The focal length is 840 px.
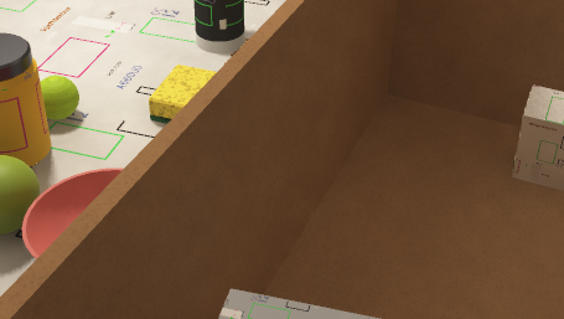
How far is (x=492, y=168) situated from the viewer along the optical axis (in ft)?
2.508

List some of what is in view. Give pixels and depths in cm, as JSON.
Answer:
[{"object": "ball", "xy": [60, 97], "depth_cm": 79.3}]

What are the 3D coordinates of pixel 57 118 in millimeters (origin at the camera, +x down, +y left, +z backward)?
(-39, 215, -807)

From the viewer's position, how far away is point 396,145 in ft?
2.590

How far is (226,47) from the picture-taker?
3.021 ft

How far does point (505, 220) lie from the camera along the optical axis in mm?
709

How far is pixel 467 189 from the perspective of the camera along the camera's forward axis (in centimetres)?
74.0

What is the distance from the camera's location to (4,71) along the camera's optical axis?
691mm

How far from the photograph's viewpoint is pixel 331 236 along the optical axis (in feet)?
2.266

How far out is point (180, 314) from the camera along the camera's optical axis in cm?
49.7
